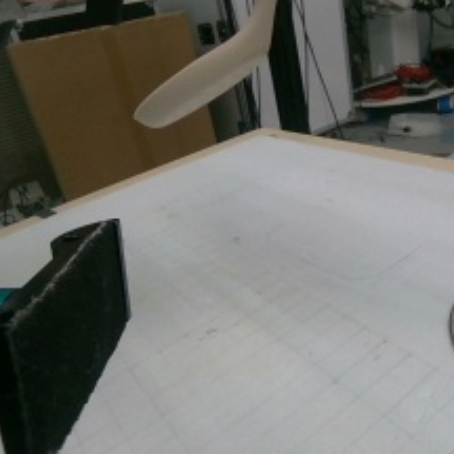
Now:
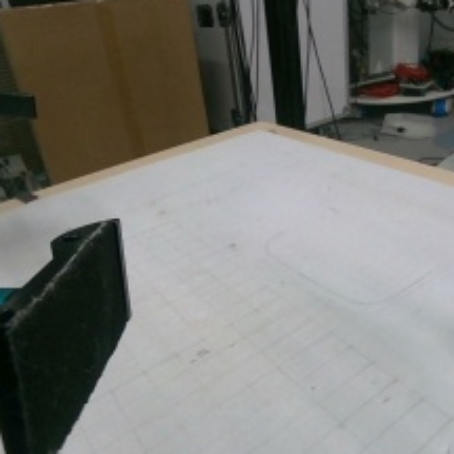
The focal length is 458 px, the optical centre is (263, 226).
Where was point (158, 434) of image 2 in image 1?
[172, 400]
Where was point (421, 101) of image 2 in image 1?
[425, 100]
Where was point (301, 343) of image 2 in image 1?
[300, 317]
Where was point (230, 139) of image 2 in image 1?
[233, 146]
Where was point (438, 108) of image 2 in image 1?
[442, 105]
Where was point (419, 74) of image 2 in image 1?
[421, 74]
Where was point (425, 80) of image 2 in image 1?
[428, 79]
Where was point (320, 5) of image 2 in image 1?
[317, 14]
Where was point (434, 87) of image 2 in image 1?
[437, 84]
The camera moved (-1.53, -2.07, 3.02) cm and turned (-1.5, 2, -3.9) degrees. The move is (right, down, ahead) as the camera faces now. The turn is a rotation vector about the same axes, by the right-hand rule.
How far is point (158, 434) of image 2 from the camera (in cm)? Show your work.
Same point in image 1: (172, 400)
Lens distortion: small
Without the rotation = (172, 400) rotated by (1.5, -2, 3.9) degrees = (145, 381)
Shift in y = 381 - 434 = -53 px
Pixels from centre = 381 - 226 = 155 px
Depth = (focal length * move down - pixels from centre * move ahead) / shift = (458 * (-2.07) - 155 * 3.02) / (-53) = (-948.06 - 468.1) / (-53) = -1416.16 / (-53) = 26.7 cm
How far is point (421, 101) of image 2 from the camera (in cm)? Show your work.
Same point in image 1: (425, 100)
Lens distortion: small
Without the rotation = (425, 100) rotated by (1.5, -2, 3.9) degrees = (417, 99)
Shift in x = 417 - 421 = -4 px, too small to triangulate
Depth: about 293.9 cm
